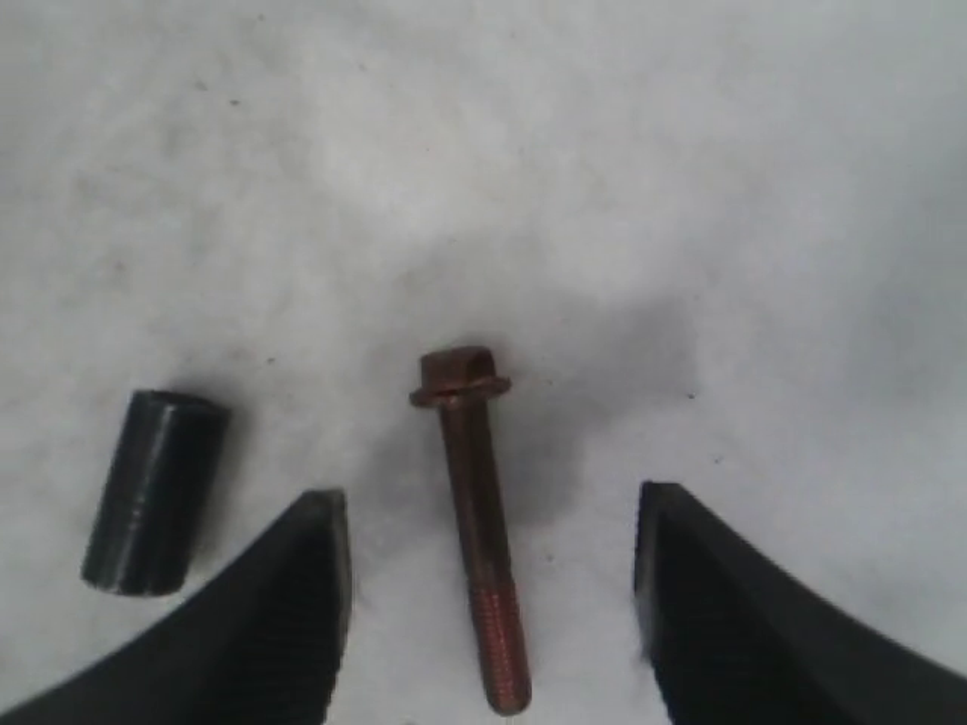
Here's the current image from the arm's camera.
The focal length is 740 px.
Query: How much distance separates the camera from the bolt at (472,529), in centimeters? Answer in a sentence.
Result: The bolt at (472,529) lies at roughly 14.8 centimeters from the camera.
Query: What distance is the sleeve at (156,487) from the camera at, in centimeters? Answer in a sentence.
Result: From where the picture was taken, the sleeve at (156,487) is about 13.1 centimeters away.
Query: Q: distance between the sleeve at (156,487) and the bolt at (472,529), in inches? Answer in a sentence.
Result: Taking depth into account, the sleeve at (156,487) and the bolt at (472,529) are 2.3 inches apart.
